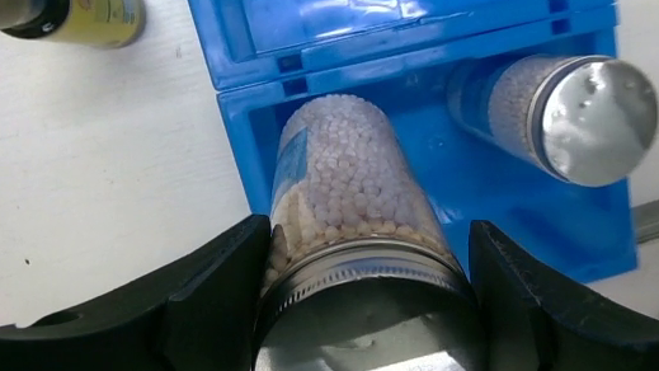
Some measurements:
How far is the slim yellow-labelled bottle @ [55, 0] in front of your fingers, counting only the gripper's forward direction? Roughly 4 inches
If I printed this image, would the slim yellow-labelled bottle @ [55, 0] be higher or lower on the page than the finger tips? Higher
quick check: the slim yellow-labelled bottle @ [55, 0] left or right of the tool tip Left
